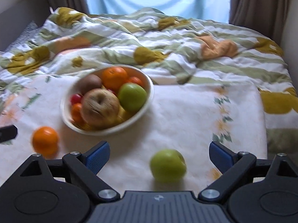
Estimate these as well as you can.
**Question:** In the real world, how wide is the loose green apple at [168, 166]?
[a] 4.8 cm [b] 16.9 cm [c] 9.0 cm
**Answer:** a

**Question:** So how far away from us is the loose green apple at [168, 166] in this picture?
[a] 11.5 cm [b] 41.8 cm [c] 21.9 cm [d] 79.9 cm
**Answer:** c

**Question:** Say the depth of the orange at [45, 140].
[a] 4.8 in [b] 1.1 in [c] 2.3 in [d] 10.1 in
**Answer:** d

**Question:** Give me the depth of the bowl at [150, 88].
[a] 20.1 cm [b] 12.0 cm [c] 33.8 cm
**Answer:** c

